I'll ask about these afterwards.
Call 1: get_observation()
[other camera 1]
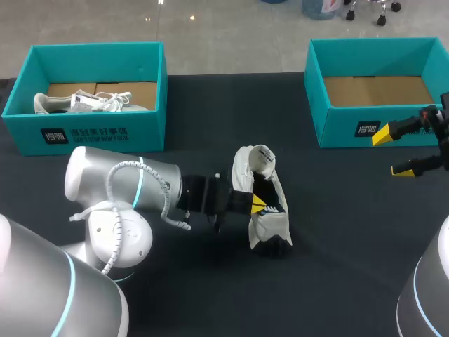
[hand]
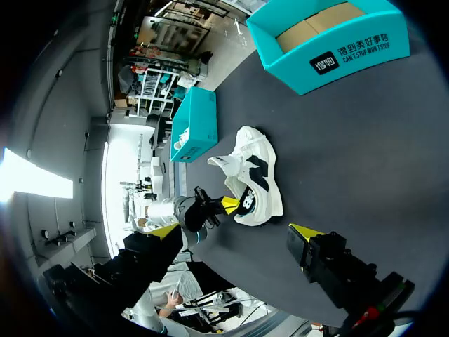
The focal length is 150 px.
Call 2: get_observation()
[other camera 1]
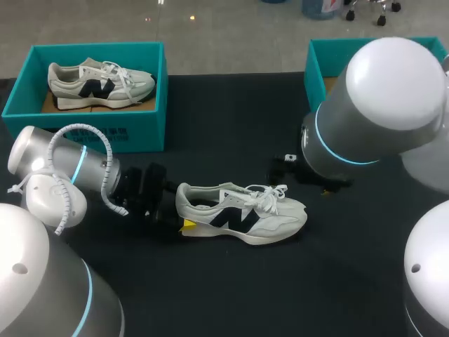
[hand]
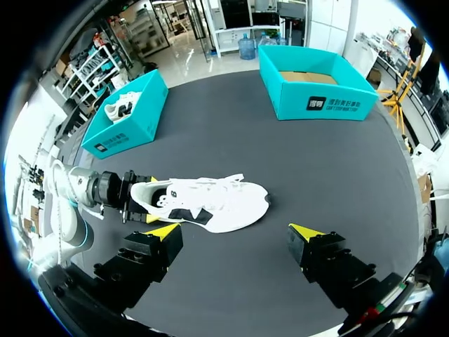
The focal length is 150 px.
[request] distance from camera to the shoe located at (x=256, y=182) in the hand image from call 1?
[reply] approximately 35 centimeters
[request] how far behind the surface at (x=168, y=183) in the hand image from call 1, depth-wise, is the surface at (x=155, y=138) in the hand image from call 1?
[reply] approximately 194 centimeters
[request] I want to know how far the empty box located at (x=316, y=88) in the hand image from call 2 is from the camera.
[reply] approximately 29 centimeters
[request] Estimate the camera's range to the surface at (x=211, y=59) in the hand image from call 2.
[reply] approximately 211 centimeters
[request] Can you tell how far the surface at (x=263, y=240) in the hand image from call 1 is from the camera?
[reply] approximately 42 centimeters
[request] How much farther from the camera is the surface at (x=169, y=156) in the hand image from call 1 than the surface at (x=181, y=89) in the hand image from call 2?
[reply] 107 centimeters
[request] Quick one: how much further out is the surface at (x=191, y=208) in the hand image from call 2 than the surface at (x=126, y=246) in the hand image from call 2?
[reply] approximately 20 centimeters
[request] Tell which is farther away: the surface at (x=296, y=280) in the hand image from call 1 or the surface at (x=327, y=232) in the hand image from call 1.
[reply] the surface at (x=296, y=280) in the hand image from call 1
